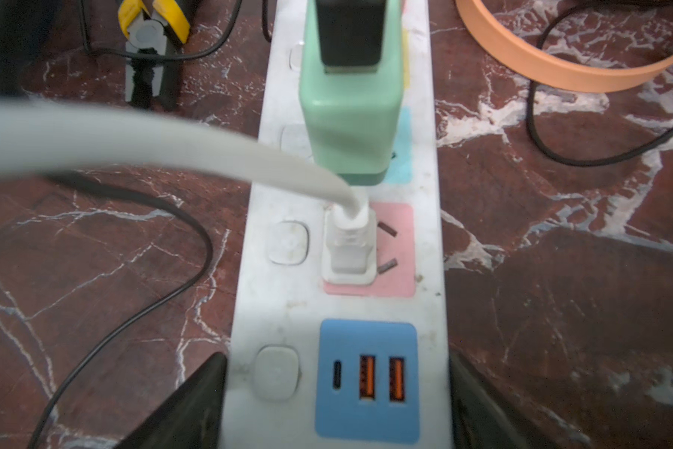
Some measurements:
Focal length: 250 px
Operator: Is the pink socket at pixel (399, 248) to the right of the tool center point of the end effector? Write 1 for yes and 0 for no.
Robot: 1
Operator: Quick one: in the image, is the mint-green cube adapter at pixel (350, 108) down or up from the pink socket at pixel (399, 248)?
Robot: Up.
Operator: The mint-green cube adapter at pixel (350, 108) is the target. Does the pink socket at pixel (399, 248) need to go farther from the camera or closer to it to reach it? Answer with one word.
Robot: Closer.
